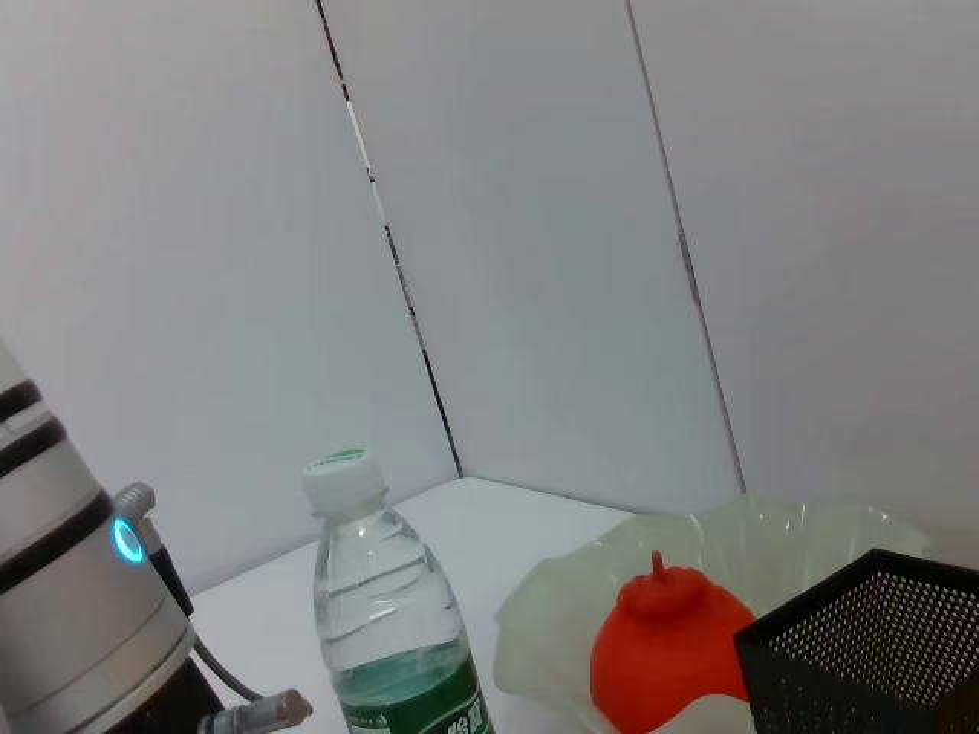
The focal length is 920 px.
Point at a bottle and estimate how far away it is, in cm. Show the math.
Position in the image: (392, 621)
Opposite edges: (315, 621), (448, 584)
Size in the image = √((448 - 315)² + (621 - 584)²) = 138 px
Actual size ≈ 5.7 cm
Distance from the camera = focal length · actual size / size in the image = 920 · 5.7 / 138 = 38.0 cm
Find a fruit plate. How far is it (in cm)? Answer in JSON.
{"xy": [559, 604], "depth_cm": 50.6}
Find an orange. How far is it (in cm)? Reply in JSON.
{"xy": [667, 643], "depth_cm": 41.8}
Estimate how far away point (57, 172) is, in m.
0.78
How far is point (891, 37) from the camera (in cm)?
42.8
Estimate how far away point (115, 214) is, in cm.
80.2
